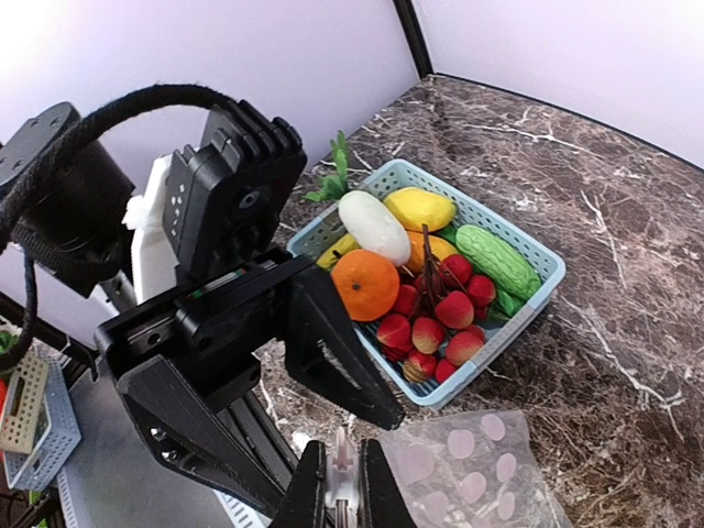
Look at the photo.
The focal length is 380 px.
Camera distance of the spot at (372, 184) (millimeters)? No need to be exact. Digits only.
521
What's the camera's distance to the spot at (411, 154) (millimeters)? No need to be exact. Digits only.
647
What is the distance between the camera and the spot at (381, 158) (millimeters)? No need to be exact. Digits only.
670
